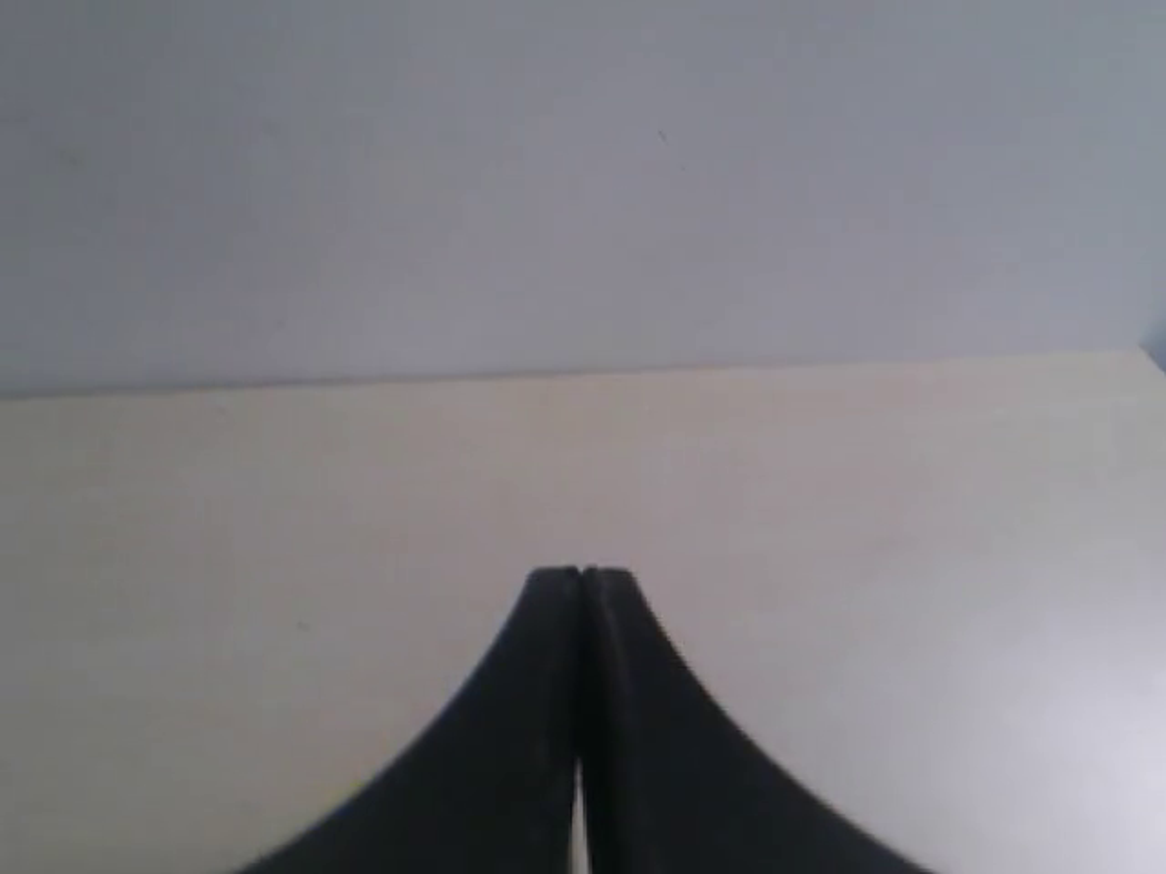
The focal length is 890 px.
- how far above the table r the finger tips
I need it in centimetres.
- The fingertips are 25.9 centimeters off the table.
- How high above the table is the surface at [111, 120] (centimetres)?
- Relative to the table, the height of the surface at [111, 120] is 14.8 centimeters.
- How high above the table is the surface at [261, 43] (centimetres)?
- Measured up from the table, the surface at [261, 43] is at 18.5 centimeters.
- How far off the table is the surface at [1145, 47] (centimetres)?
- The surface at [1145, 47] is 25.9 centimeters above the table.
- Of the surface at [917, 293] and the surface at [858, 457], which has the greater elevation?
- Of the surface at [917, 293] and the surface at [858, 457], the surface at [917, 293] is higher.
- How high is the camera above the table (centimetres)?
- The lens's height over the table is 36.0 centimeters.
